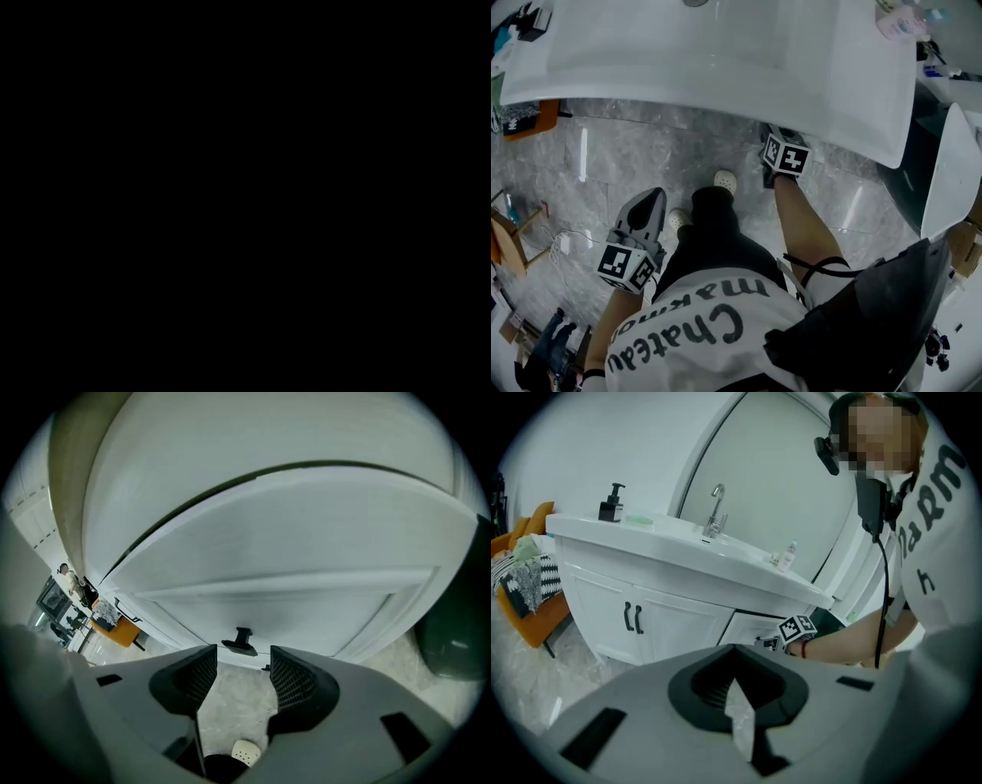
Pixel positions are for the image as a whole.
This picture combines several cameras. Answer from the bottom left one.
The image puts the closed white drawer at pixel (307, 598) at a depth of 7 centimeters.
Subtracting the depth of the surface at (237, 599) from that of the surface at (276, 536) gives -4 centimeters.
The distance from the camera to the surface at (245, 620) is 10 centimeters.
